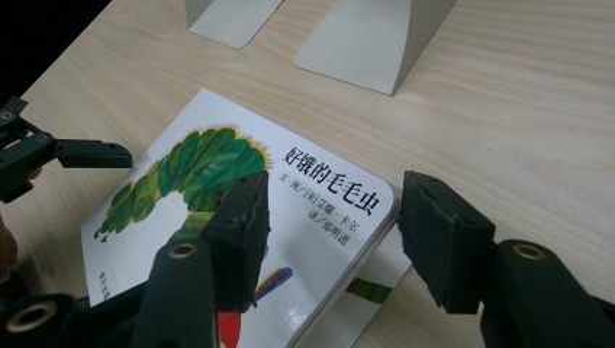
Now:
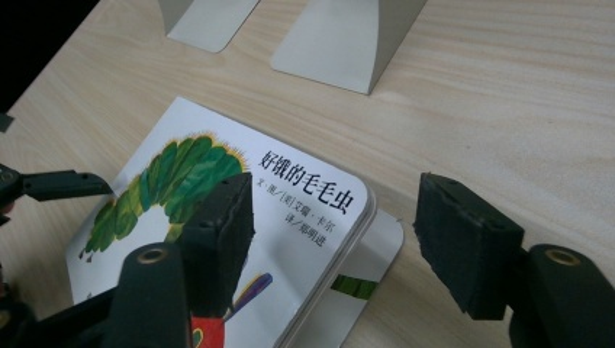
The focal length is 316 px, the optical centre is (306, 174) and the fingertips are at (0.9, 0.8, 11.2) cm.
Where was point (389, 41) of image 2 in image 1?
[415, 46]
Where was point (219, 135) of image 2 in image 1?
[243, 128]
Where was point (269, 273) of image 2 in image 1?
[289, 267]
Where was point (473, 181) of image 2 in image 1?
[494, 181]
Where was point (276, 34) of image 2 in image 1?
[300, 33]
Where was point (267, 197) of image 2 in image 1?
[290, 193]
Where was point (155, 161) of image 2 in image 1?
[176, 149]
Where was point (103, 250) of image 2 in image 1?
[119, 231]
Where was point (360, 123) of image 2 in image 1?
[383, 123]
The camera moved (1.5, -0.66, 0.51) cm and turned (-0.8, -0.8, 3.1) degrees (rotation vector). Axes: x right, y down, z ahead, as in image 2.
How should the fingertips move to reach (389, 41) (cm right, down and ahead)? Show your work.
Match in image 1: (415, 46)
Lens distortion: small
Without the rotation = (415, 46) rotated by (0.8, 0.8, -3.1) degrees = (413, 34)
Disparity in x = 413 − 389 = 24 px
Pixels from centre = 413 − 306 = 107 px
Depth = (focal length × move right − pixels from centre × move ahead) ÷ disparity = (316 × 1.5 − 107 × 0.51) ÷ 24 = (474 − 54.57) ÷ 24 = 419.43 ÷ 24 = 17.5 cm
Right of the camera = (x − centre x) × depth ÷ focal length = (389 − 306) × 17.5 ÷ 316 = 4.6 cm
Down from the camera = (y − centre y) × depth ÷ focal length = (41 − 174) × 17.5 ÷ 316 = -7.4 cm
From the fingertips = (right, down, depth) − fingertips = (4.6, -7.4, 17.5) − (0.9, 0.8, 11.2) = (3.7, -8.2, 6.3) cm
Between the fingers? no
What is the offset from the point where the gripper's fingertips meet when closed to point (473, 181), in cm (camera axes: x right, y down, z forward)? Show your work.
Match in image 1: (494, 181)
Lens distortion: small
Without the rotation = (494, 181) rotated by (0.8, 0.8, -3.1) degrees = (500, 166)
Disparity in x = 500 − 473 = 27 px
Pixels from centre = 500 − 306 = 194 px
Depth = (focal length × move right − pixels from centre × move ahead) ÷ disparity = (316 × 1.5 − 194 × 0.51) ÷ 27 = (474 − 98.94) ÷ 27 = 375.06 ÷ 27 = 13.9 cm
Right of the camera = (x − centre x) × depth ÷ focal length = (473 − 306) × 13.9 ÷ 316 = 7.3 cm
Down from the camera = (y − centre y) × depth ÷ focal length = (181 − 174) × 13.9 ÷ 316 = 0.3 cm
From the fingertips = (right, down, depth) − fingertips = (7.3, 0.3, 13.9) − (0.9, 0.8, 11.2) = (6.4, -0.5, 2.7) cm
Between the fingers? no
